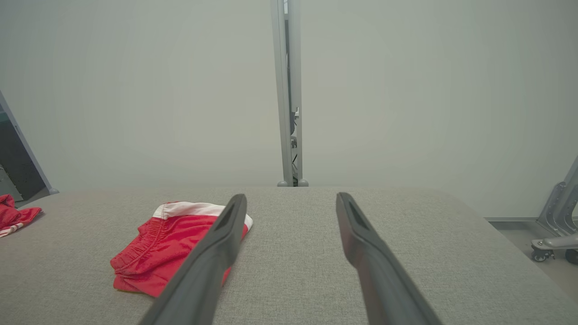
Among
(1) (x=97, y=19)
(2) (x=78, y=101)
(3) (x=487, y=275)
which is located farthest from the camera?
(2) (x=78, y=101)

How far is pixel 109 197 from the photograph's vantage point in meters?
0.523

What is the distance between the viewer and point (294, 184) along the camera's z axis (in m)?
0.851

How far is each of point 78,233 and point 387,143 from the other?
818 millimetres

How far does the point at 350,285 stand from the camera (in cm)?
26.9

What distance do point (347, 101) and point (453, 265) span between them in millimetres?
539

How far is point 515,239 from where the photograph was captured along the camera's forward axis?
0.797m

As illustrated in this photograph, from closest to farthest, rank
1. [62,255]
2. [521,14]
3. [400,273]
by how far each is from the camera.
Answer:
[400,273], [62,255], [521,14]

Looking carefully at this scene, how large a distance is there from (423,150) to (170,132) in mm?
861

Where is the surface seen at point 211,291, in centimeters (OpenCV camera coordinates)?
(-2.4, 3.4, 6.8)

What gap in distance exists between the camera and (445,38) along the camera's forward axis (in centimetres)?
59.0

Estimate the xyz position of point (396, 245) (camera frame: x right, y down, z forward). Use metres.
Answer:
(0.161, 0.096, 0.329)

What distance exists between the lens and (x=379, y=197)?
0.466 meters

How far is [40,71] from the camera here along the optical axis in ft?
2.212

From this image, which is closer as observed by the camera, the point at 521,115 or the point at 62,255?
the point at 62,255

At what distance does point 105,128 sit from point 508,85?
4.262ft

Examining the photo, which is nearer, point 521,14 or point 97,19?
point 521,14

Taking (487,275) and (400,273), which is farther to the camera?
(487,275)

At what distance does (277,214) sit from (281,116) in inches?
16.44

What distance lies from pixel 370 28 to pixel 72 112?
0.992 m

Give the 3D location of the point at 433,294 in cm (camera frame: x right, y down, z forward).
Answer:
(17.2, 13.4, 25.8)

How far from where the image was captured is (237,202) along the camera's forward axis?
0.099 m

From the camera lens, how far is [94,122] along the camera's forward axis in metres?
0.753
